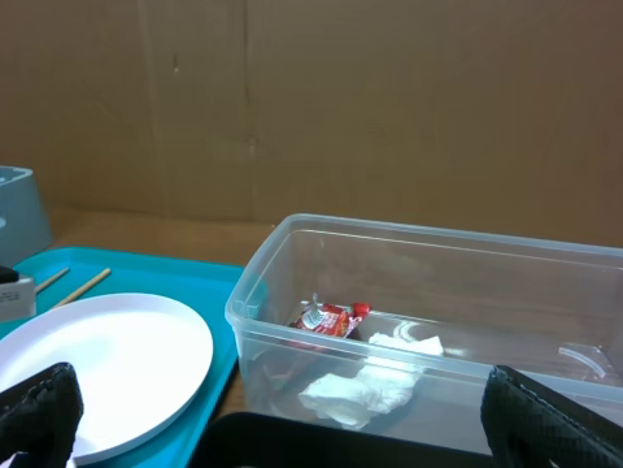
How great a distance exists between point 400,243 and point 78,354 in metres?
0.30

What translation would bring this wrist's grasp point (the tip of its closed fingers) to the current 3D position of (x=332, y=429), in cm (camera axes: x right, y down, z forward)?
(2.0, 8.1, 15.6)

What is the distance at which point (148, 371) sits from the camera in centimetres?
33.6

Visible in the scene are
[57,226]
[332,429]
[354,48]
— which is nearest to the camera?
[332,429]

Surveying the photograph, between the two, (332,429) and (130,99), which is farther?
(130,99)

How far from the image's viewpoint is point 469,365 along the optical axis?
0.24 m

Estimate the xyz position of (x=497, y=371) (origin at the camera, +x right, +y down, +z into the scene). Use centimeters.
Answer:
(4.0, 3.0, 9.4)

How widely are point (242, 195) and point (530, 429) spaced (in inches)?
22.63

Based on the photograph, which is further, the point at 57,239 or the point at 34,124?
the point at 34,124

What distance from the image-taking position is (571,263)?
377 millimetres

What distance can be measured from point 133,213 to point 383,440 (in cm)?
55.5

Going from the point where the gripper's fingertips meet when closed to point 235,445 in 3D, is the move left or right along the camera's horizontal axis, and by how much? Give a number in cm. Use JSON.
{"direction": "left", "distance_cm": 4.0}

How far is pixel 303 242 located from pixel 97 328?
209 millimetres

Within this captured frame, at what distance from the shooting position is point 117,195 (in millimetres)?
655

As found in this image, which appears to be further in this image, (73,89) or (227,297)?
(73,89)

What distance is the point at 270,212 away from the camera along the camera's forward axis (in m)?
0.64

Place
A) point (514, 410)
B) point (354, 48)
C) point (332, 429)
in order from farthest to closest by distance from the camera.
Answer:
point (354, 48)
point (332, 429)
point (514, 410)

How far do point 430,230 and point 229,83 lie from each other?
33.8 cm

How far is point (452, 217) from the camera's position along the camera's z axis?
1.986 ft

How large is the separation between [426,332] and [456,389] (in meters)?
0.17

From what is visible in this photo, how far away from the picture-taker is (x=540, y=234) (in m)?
0.60

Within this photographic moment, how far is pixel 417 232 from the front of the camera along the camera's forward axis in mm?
400

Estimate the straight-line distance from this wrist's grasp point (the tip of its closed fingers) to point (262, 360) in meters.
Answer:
0.19

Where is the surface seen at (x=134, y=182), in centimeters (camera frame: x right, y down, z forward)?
(-27.9, -8.1, 64.2)

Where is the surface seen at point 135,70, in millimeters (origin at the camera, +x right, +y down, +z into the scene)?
(-245, -227, 566)

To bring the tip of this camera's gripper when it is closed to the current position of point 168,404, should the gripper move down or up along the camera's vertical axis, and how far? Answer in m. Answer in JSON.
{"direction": "down", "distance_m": 0.091}

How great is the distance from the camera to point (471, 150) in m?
0.56
